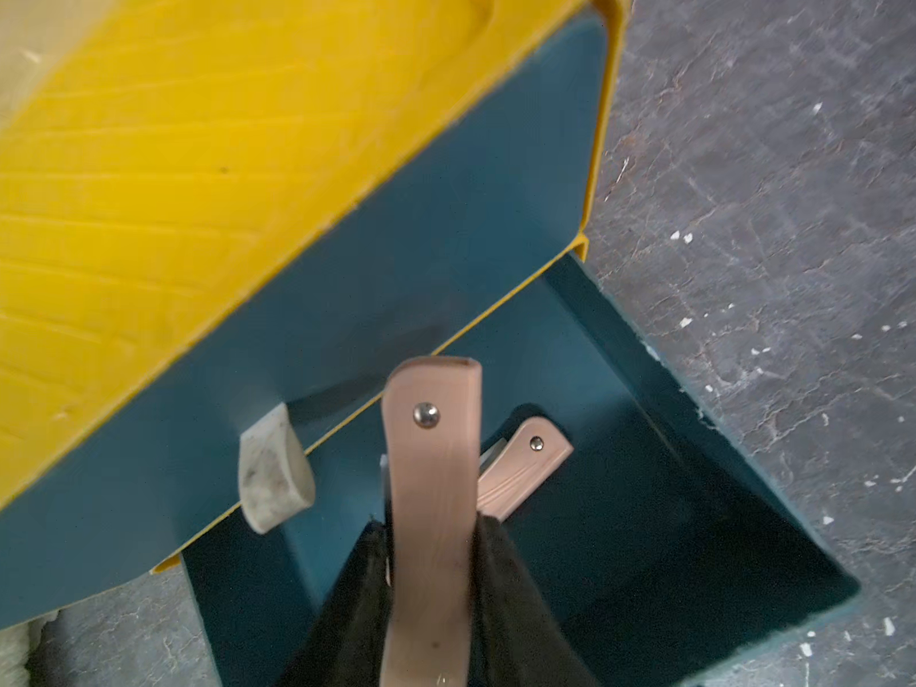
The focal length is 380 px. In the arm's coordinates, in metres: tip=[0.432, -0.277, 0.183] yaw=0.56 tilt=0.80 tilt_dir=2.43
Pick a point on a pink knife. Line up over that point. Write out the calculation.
Pink knife: pixel (432, 476)
Where the gripper would land: (430, 546)
Gap right in the picture ≈ 0.008 m
Gap up in the picture ≈ 0.017 m
Picture right, in the arm's axes = (cos(yaw), sin(yaw)) = (cos(0.56), sin(0.56)) = (0.847, 0.531)
Picture up, in the arm's axes = (-sin(yaw), cos(yaw)) = (-0.531, 0.847)
Move = gap right * picture right + gap up * picture up = 0.008 * (0.847, 0.531) + 0.017 * (-0.531, 0.847) = (-0.002, 0.019) m
New position = tip + move = (0.432, -0.277) + (-0.002, 0.019) = (0.430, -0.258) m
Distance to move = sqrt((-0.002)^2 + 0.019^2) = 0.019 m
Lined up before moving (within 0.02 m)? 0.019 < 0.02, so yes
